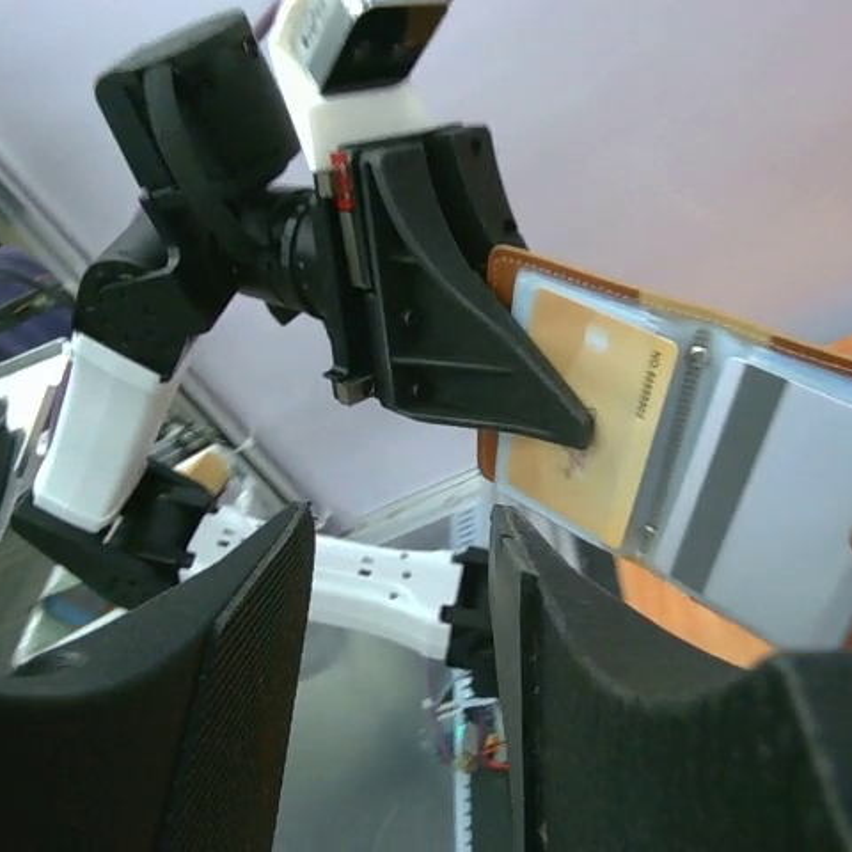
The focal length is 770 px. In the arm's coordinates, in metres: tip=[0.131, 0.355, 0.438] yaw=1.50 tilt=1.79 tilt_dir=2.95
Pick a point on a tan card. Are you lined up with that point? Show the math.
Tan card: pixel (623, 391)
Spot straight below the gripper: below the picture
Offset right in the picture ≈ 0.043 m
Offset up in the picture ≈ 0.098 m
Picture right, in the arm's axes = (cos(yaw), sin(yaw)) = (cos(1.50), sin(1.50)) = (0.071, 0.997)
Picture up, in the arm's axes = (-sin(yaw), cos(yaw)) = (-0.997, 0.071)
Move = offset right · picture right + offset up · picture up = 0.043 · (0.071, 0.997) + 0.098 · (-0.997, 0.071) = (-0.095, 0.050) m
Target = tip + move = (0.131, 0.355) + (-0.095, 0.050) = (0.036, 0.405) m
Length of the move = √((-0.095)² + 0.050²) = 0.107 m
Lined up (within 0.02 m)? 0.107 ≥ 0.02, so no
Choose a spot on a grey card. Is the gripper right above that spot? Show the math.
Grey card: pixel (778, 476)
Spot straight below the gripper: below the picture
Offset right in the picture ≈ 0.075 m
Offset up in the picture ≈ 0.062 m
Picture right, in the arm's axes = (cos(yaw), sin(yaw)) = (cos(1.50), sin(1.50)) = (0.071, 0.997)
Picture up, in the arm's axes = (-sin(yaw), cos(yaw)) = (-0.997, 0.071)
Move = offset right · picture right + offset up · picture up = 0.075 · (0.071, 0.997) + 0.062 · (-0.997, 0.071) = (-0.056, 0.079) m
Target = tip + move = (0.131, 0.355) + (-0.056, 0.079) = (0.075, 0.434) m
Length of the move = √((-0.056)² + 0.079²) = 0.097 m
Lined up (within 0.02 m)? 0.097 ≥ 0.02, so no
